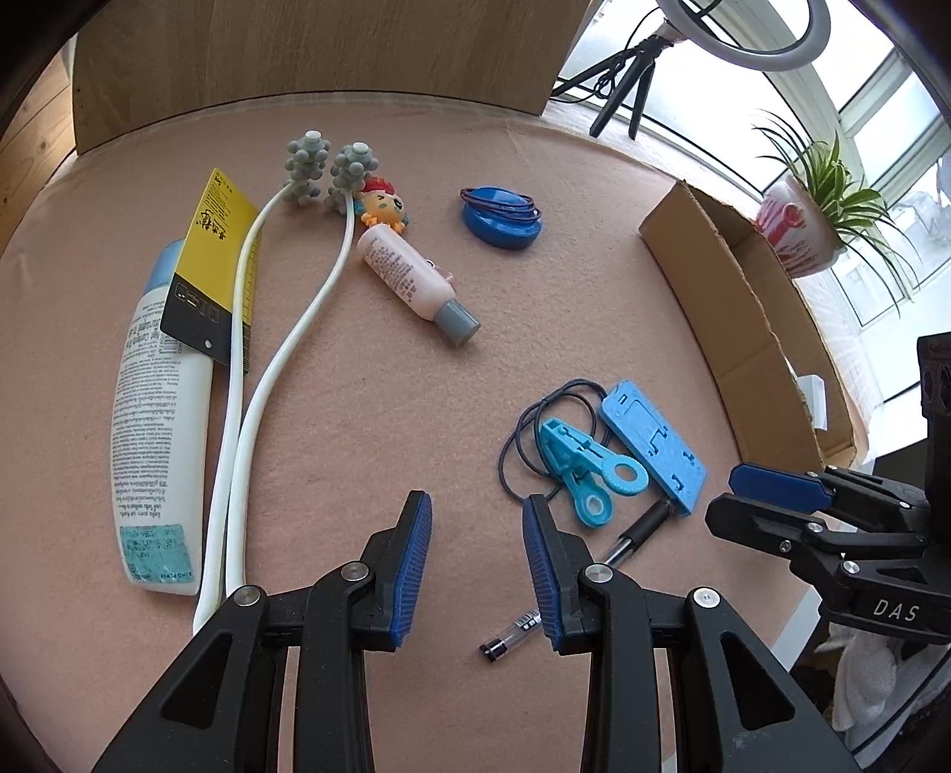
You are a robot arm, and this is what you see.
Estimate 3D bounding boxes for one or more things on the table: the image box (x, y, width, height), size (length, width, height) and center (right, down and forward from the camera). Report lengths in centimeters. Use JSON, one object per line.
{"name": "white lotion tube", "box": [357, 224, 123, 122], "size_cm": [7.2, 1.7, 2.0], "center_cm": [-2.9, -4.5, 16.3]}

